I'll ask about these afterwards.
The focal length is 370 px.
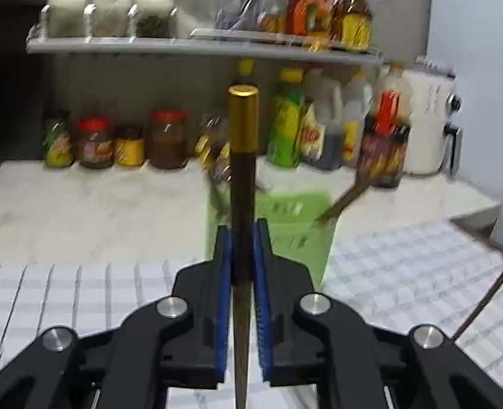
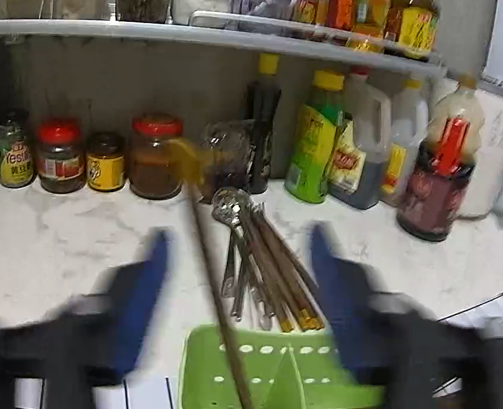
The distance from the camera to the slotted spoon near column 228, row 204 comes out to 58.4 centimetres.
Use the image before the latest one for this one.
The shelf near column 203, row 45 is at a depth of 65.3 centimetres.
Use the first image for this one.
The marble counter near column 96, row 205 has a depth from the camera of 62.2 centimetres.
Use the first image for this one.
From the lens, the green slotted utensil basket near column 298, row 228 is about 37.0 centimetres away.
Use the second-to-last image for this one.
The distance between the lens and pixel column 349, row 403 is 5.9 centimetres.
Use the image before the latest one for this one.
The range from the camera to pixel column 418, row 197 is 79.3 centimetres.
